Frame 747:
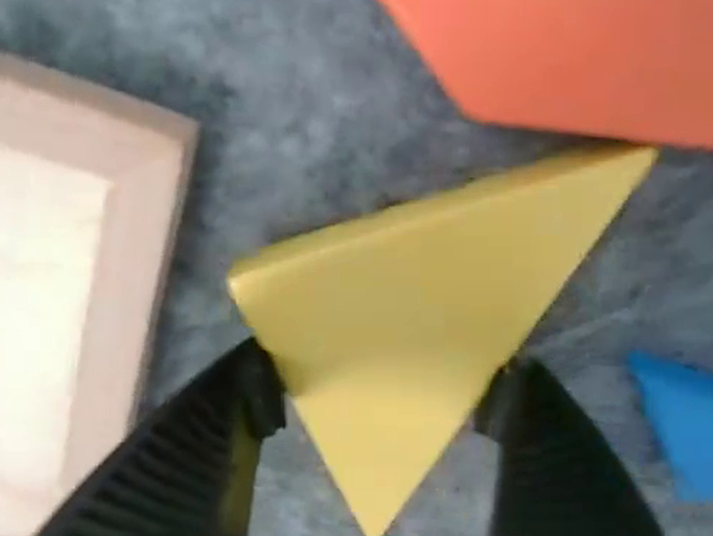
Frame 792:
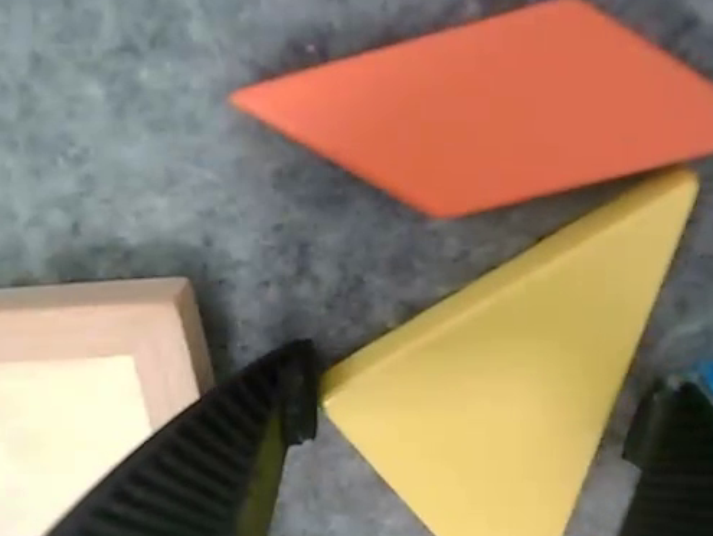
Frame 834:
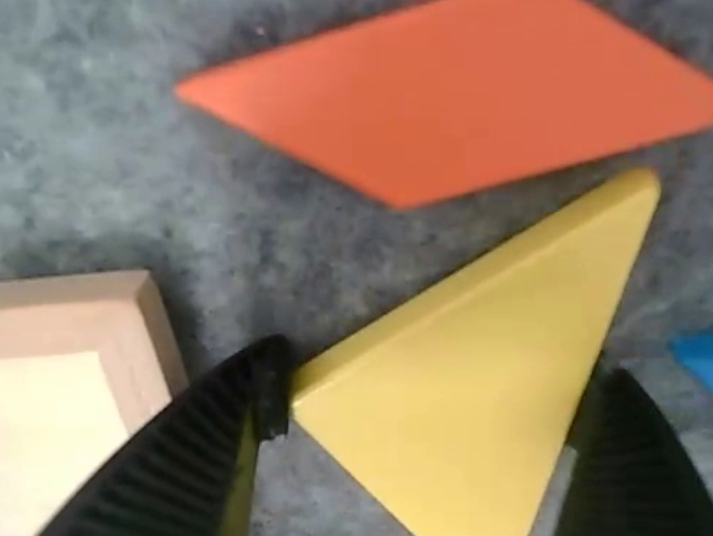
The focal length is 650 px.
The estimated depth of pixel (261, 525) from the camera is 140 millimeters.
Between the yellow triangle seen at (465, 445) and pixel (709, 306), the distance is 48 millimeters.
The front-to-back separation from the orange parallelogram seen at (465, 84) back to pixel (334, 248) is 22 millimeters.
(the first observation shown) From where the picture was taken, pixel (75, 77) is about 98 millimeters away.
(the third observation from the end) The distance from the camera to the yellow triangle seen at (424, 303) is 103 millimeters.
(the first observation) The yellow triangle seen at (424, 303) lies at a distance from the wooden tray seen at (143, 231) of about 45 millimeters.
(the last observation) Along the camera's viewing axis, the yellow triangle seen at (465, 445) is 119 millimeters out.
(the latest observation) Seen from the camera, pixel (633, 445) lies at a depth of 96 millimeters.
